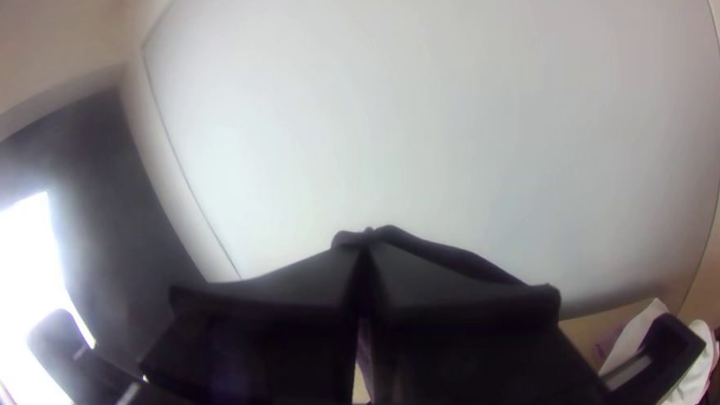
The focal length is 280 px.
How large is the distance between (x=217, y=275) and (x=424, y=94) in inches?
57.63

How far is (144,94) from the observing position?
3.320 ft

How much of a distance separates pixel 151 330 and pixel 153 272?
1.254 ft

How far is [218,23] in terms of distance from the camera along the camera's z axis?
0.63m

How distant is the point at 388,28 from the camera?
1.540ft

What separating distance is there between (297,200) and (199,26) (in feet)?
2.21

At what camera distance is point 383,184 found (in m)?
0.65

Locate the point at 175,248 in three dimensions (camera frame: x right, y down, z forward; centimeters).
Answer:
(-118.2, 32.7, 149.4)

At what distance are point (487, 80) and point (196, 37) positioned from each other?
894 mm

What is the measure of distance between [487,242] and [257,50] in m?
0.76

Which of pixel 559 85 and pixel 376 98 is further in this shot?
pixel 376 98

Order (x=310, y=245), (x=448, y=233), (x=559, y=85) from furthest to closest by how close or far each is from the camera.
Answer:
(x=310, y=245)
(x=448, y=233)
(x=559, y=85)

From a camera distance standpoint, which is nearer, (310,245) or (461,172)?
(461,172)

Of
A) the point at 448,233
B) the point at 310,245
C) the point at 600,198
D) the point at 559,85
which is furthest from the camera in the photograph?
the point at 310,245

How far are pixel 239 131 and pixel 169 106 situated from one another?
1.609 feet

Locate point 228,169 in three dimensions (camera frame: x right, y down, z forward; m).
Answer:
(-0.460, -0.106, 0.898)

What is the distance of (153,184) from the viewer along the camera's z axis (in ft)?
4.50

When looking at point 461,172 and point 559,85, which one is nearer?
point 559,85

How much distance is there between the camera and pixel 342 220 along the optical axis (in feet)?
2.50

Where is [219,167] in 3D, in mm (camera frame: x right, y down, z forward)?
(-512, -115, 922)

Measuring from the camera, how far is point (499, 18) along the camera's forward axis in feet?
1.22

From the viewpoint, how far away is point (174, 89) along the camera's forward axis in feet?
2.84

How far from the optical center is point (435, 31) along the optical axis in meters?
0.44
